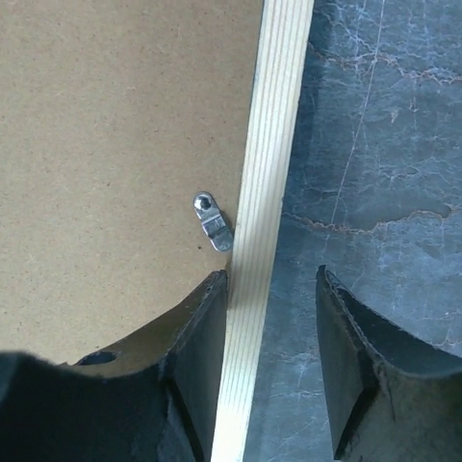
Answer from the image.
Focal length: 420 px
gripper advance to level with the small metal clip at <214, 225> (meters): 0.016
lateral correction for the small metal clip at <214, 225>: left
